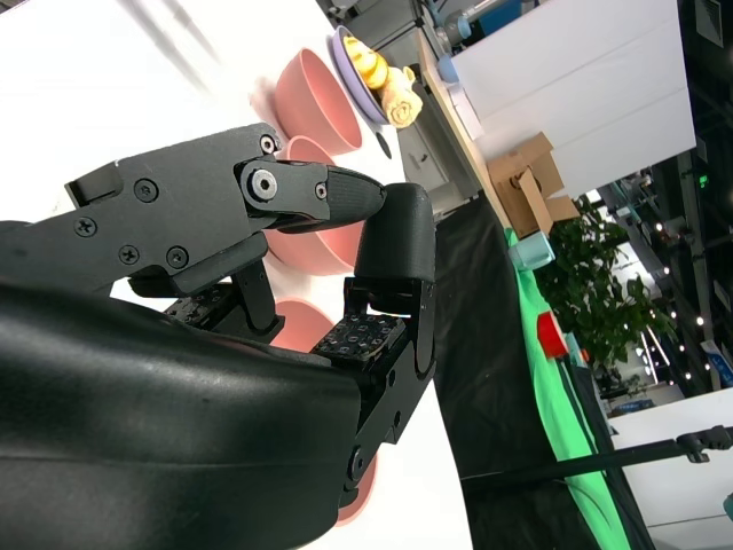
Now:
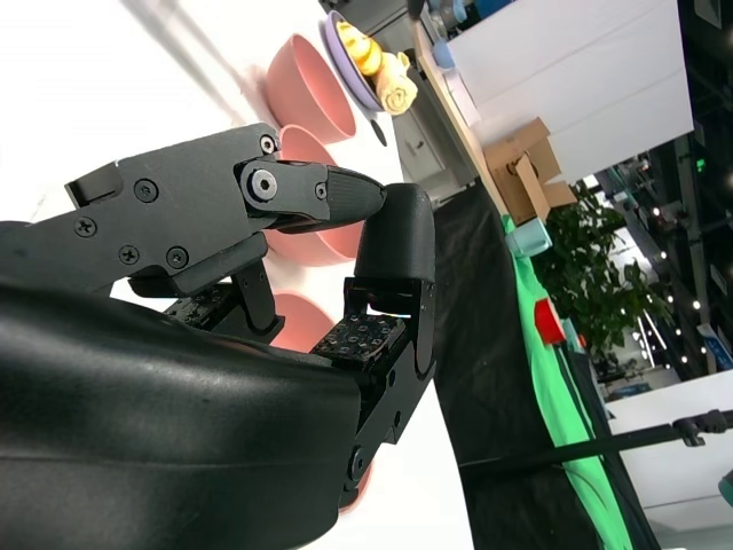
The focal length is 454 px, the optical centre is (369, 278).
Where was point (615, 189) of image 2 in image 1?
[618, 204]
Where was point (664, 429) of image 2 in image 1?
[668, 444]
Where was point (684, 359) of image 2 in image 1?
[687, 375]
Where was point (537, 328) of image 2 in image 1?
[540, 341]
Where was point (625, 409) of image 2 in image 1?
[628, 425]
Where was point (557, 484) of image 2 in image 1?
[559, 499]
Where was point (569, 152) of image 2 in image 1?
[572, 167]
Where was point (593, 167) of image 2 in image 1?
[596, 182]
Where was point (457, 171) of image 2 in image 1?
[460, 184]
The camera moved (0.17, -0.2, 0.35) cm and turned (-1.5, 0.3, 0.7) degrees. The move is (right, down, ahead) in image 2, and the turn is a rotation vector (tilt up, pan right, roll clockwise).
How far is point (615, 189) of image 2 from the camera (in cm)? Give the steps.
Same point in image 1: (618, 204)
Lens distortion: small
With the camera's turn undone = (618, 204) rotated by (1.5, -0.3, -0.7) degrees = (615, 189)
Shift in x = 615 - 615 = 0 px, too small to triangulate
Depth by eye ≈ 395.1 cm
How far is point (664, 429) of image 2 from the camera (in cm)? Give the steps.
Same point in image 1: (668, 444)
Lens distortion: small
With the camera's turn undone = (668, 444) rotated by (1.5, -0.3, -0.7) degrees = (664, 427)
Shift in y = 427 - 429 = -2 px, too small to triangulate
Depth by eye ≈ 66.6 cm
